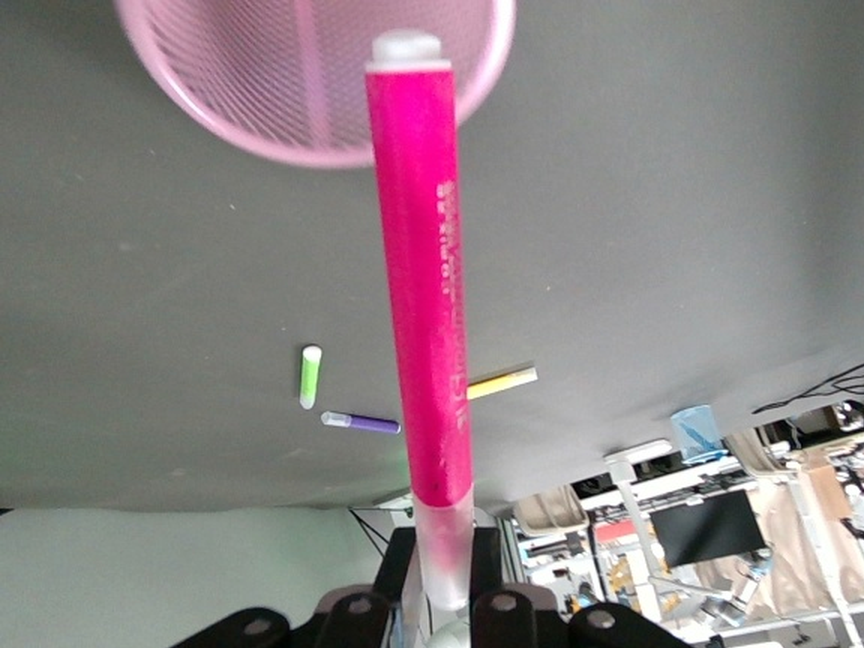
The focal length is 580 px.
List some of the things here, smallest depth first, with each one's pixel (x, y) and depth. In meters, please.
1. pink mesh basket: [276, 80]; 0.172 m
2. green marker: [312, 354]; 0.502 m
3. purple marker: [330, 419]; 0.675 m
4. yellow marker: [525, 375]; 0.694 m
5. light blue plastic cup: [696, 434]; 1.169 m

